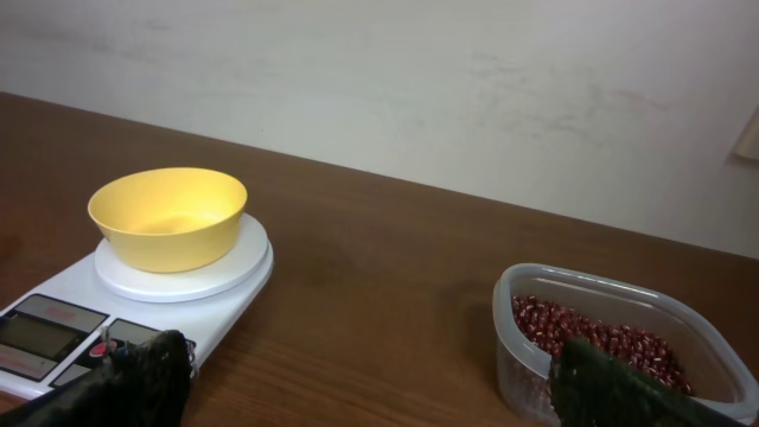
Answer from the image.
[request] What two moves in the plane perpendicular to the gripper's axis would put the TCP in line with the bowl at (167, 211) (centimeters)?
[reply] left 20.3, down 8.1
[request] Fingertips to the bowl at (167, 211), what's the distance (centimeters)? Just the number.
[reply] 34.2
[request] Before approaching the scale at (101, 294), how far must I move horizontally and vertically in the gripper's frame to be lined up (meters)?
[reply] left 0.217, down 0.112
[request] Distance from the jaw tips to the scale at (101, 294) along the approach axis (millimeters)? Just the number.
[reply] 172
